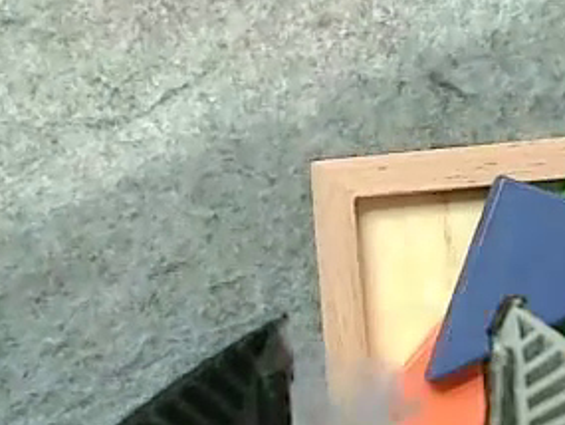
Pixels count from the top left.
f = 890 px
the spot at (x=151, y=231) observed depth (centimetres):
22.0
camera depth of the spot at (x=244, y=8) (centimetres):
22.0
depth at the spot at (x=276, y=76) (centimetres):
21.8
the spot at (x=102, y=416) depth (centimetres):
21.9
the spot at (x=411, y=382) z distance from camera (centimetres):
20.1
distance from the spot at (x=151, y=231) to the spot at (x=276, y=76) (centimetres):
4.8
Euclidean distance the spot at (x=411, y=382) to the spot at (x=292, y=134) (centimetres):
6.5
